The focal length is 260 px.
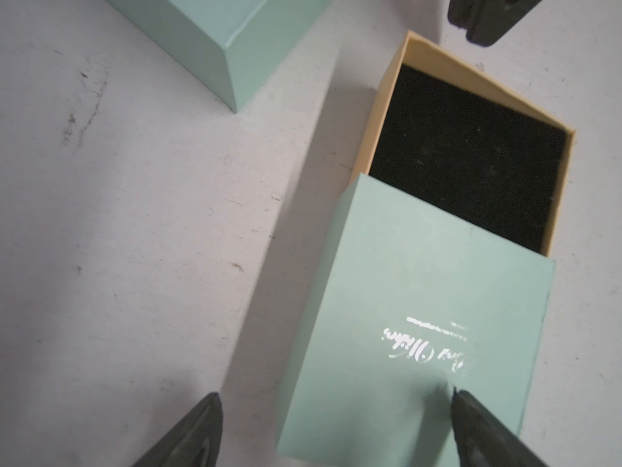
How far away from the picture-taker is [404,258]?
0.305ft

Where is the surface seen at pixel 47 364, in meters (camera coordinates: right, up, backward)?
(-0.096, -0.045, -0.095)

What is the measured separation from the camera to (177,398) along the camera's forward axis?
103 millimetres

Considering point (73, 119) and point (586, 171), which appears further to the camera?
point (586, 171)

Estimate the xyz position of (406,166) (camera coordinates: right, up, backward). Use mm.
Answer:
(41, 26, -110)

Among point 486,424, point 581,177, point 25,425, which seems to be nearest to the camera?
point 486,424

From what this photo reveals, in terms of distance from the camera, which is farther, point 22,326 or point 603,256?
point 603,256

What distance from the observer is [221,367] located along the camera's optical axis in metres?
0.107

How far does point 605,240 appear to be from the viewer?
0.157 metres

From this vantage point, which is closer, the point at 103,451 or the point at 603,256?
the point at 103,451

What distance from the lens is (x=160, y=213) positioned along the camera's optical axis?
0.106m

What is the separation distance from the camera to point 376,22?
0.131 m

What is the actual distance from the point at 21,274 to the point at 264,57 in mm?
117

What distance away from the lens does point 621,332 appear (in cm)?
15.6

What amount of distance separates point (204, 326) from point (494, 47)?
7.94 inches

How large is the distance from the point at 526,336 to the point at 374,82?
123mm

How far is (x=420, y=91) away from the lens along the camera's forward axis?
0.373 ft

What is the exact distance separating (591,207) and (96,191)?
25.9 cm

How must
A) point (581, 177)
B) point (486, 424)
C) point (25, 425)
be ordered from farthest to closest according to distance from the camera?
point (581, 177) → point (25, 425) → point (486, 424)

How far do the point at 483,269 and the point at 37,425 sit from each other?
0.172 metres

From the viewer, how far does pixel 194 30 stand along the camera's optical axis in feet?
0.277

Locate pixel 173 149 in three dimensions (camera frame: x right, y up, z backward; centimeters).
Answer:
(-5.6, 3.2, -10.9)

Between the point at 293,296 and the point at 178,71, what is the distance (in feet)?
0.331
